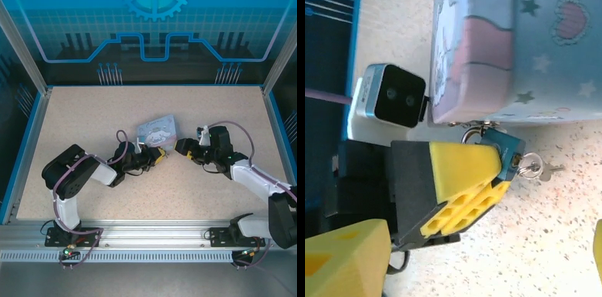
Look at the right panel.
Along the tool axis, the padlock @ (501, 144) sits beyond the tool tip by 7.8 centimeters.
